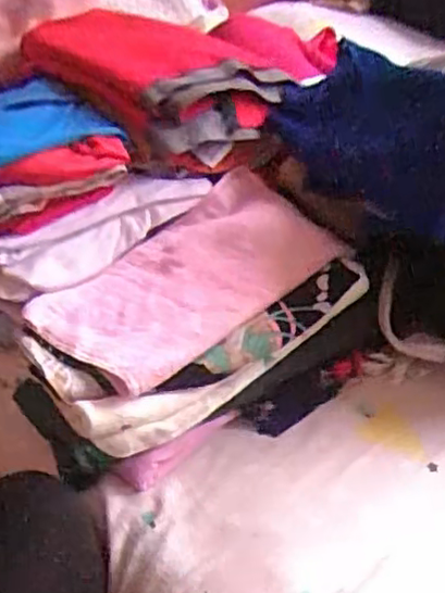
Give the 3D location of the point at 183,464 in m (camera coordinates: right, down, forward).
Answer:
(-0.036, 0.155, 0.646)

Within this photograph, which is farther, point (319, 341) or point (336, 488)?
point (319, 341)

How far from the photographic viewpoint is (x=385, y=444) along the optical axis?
659 mm

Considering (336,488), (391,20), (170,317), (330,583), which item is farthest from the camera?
(391,20)

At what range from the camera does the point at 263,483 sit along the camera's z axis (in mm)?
628

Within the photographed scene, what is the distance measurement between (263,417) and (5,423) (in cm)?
31.4

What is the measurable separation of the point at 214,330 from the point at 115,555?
0.218 m

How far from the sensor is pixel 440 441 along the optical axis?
65.6cm

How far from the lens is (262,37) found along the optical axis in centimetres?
102.5

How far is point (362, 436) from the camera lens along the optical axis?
67.3 cm

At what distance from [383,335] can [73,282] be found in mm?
319

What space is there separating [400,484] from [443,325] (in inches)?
7.40

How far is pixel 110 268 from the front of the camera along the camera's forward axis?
738mm

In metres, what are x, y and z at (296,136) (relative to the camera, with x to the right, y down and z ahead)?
(0.086, -0.179, 0.840)

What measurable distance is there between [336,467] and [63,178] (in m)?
0.380

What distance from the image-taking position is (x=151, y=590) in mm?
572

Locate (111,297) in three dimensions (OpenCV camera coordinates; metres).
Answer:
(-0.107, 0.003, 0.716)

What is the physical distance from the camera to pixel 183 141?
0.774 meters

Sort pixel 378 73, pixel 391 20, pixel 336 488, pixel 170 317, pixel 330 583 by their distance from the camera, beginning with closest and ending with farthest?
pixel 330 583
pixel 336 488
pixel 170 317
pixel 378 73
pixel 391 20

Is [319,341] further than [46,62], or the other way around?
[46,62]

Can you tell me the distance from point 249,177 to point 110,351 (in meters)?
0.296

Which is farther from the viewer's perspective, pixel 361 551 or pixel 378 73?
pixel 378 73

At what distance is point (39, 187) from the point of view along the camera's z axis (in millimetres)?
719
